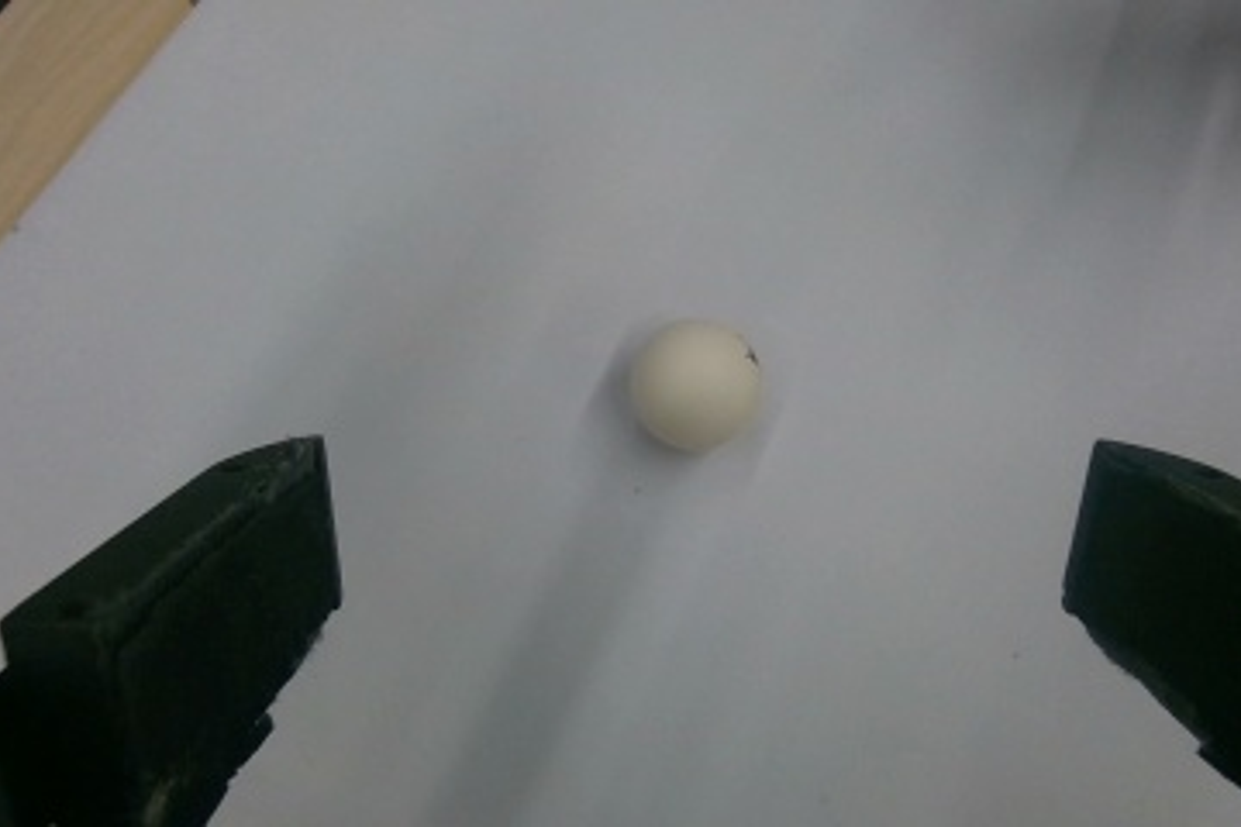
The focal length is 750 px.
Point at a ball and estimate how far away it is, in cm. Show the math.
Position in the image: (694, 384)
Edges: (622, 387), (763, 387)
Size in pixels = 763 - 622 = 141 px
Real size: about 4.3 cm
Depth = focal length * real size / size in pixels = 750 * 4.3 / 141 = 22.9 cm
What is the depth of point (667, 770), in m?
0.221
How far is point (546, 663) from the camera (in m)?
0.230
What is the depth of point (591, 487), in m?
0.248
